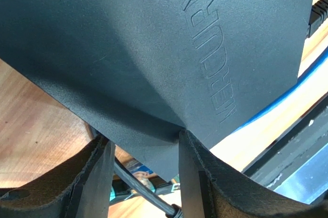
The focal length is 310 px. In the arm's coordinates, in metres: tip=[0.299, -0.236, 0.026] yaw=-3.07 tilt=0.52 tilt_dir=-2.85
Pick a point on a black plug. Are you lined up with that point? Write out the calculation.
Black plug: at (322, 6)
Going straight down, the gripper lands at: (145, 138)
Offset right in the picture ≈ 0.111 m
Offset up in the picture ≈ 0.040 m
Picture right, in the arm's axes = (cos(yaw), sin(yaw)) = (cos(-3.07), sin(-3.07)) = (-0.997, -0.072)
Picture up, in the arm's axes = (-sin(yaw), cos(yaw)) = (0.072, -0.997)
Move = offset right × picture right + offset up × picture up = 0.111 × (-0.997, -0.072) + 0.040 × (0.072, -0.997) = (-0.108, -0.048) m
Target = tip + move = (0.299, -0.236) + (-0.108, -0.048) = (0.191, -0.284) m
Length of the move = √((-0.108)² + (-0.048)²) = 0.118 m
Lined up (within 0.02 m)? 0.118 ≥ 0.02, so no
